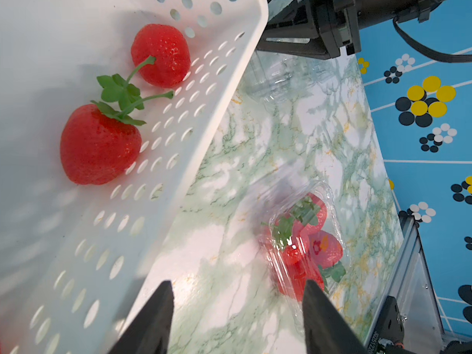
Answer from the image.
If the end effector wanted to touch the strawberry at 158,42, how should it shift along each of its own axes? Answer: Left: 4.8 centimeters, up: 7.1 centimeters, forward: 11.9 centimeters
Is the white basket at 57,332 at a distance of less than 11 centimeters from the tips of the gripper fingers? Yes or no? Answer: Yes
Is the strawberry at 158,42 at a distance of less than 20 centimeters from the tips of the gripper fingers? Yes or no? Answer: Yes
